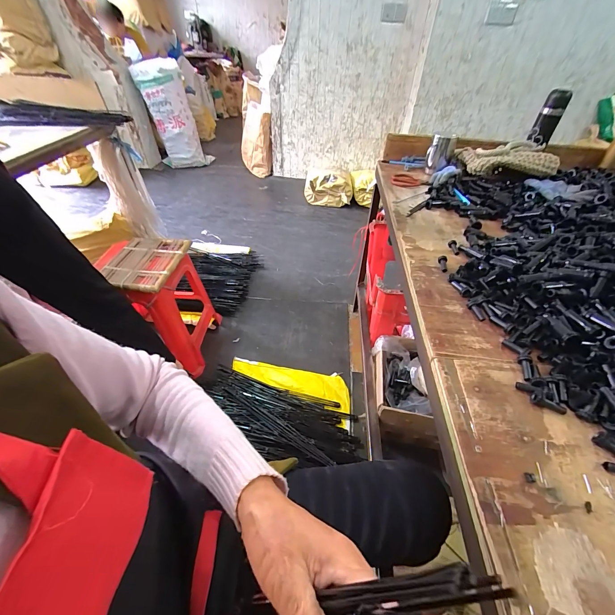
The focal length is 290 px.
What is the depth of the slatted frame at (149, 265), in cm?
106.7
